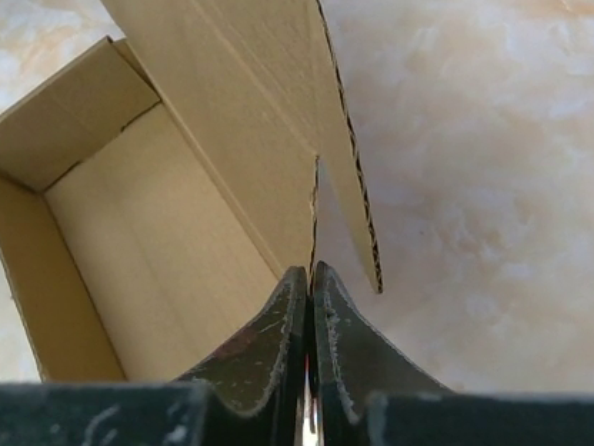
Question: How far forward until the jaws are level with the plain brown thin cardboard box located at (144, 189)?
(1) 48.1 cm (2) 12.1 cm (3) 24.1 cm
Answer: (2)

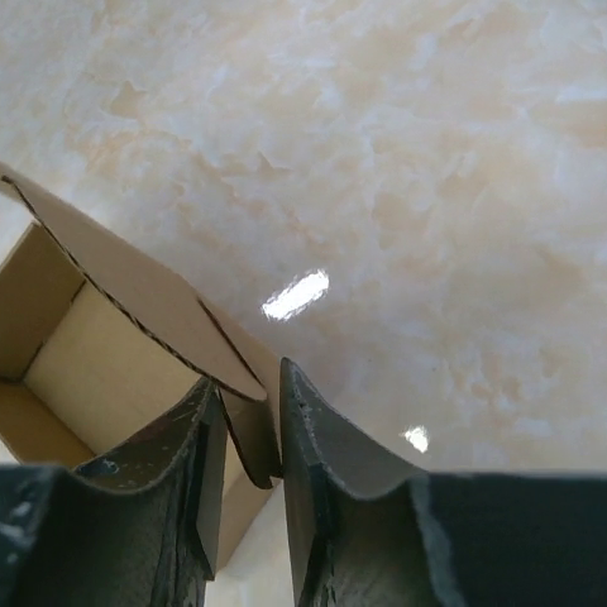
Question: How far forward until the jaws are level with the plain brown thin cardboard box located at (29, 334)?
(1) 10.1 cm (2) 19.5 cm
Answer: (1)

